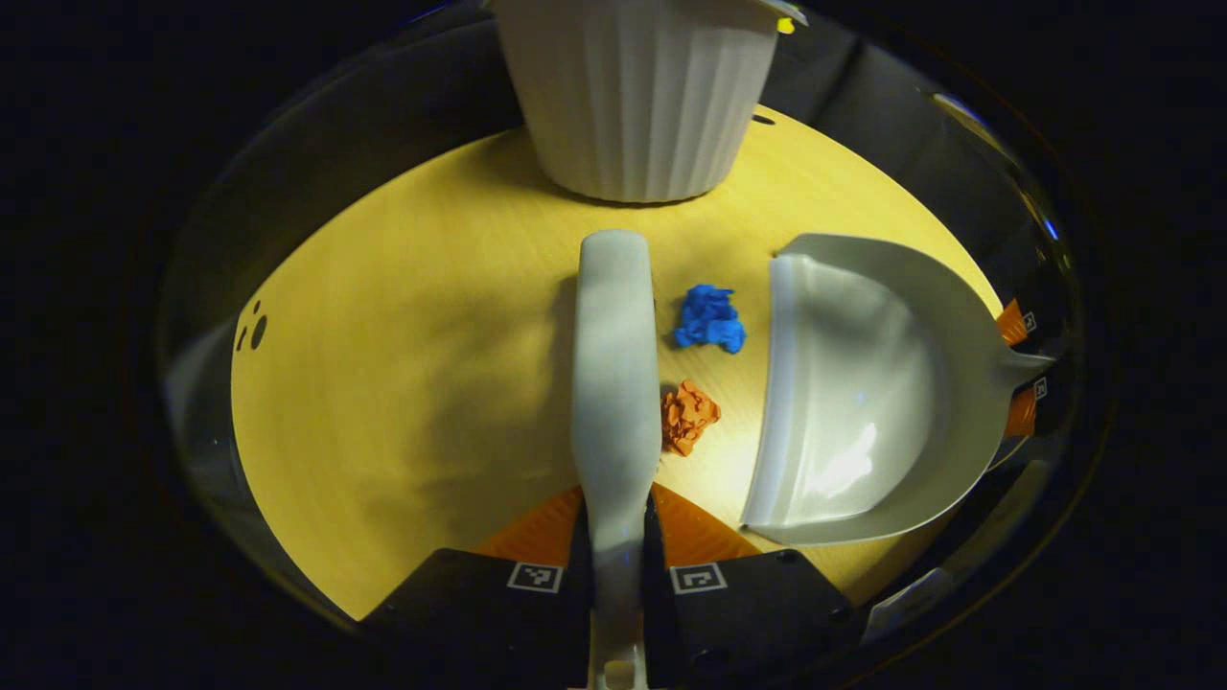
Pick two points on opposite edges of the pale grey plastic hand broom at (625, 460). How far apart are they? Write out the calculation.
Real size: about 3.2 cm
Edge pixels: (574, 460), (658, 460)
Size in the image = 658 - 574 = 84 px
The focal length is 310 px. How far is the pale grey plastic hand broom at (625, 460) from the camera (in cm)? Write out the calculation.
Depth = focal length * real size / size in the image = 310 * 3.2 / 84 = 11.8 cm
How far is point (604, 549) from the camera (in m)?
0.10
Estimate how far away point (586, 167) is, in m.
0.18
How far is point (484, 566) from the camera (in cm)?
6.2
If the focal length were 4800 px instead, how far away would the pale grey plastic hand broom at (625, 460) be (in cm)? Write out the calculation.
Depth = focal length * real size / size in the image = 4800 * 3.2 / 84 = 182.9 cm
